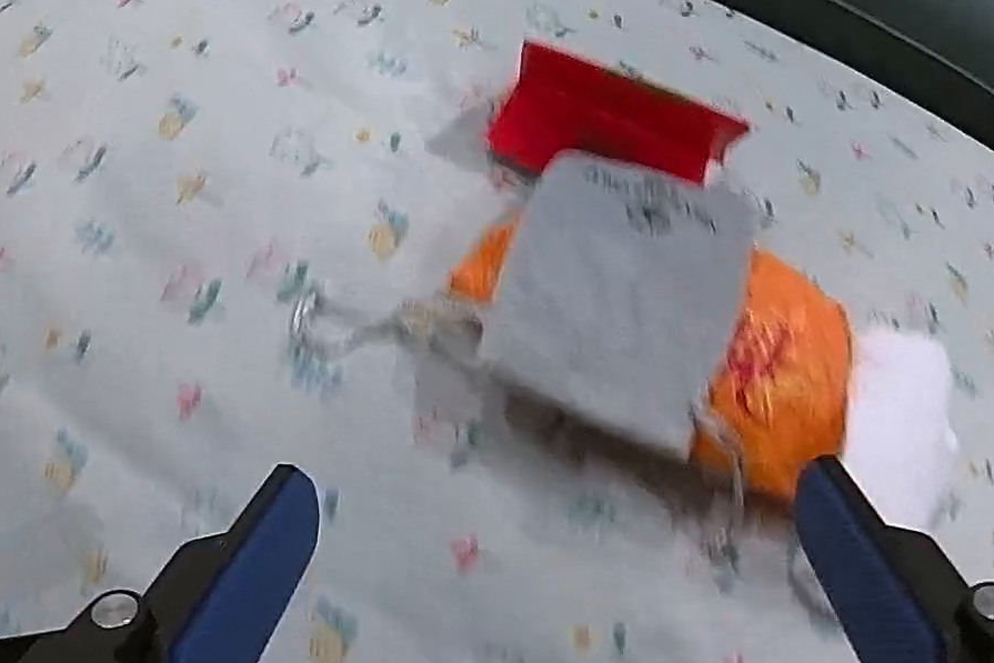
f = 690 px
I'm wondering how far the orange plastic bag at [780, 384] is from the grey pouch at [613, 313]. (Unit: m) A rough figure will do.
Answer:
0.06
How wide does the grey pouch at [613, 313] measure, in m? A rough figure will do.
Answer:
0.07
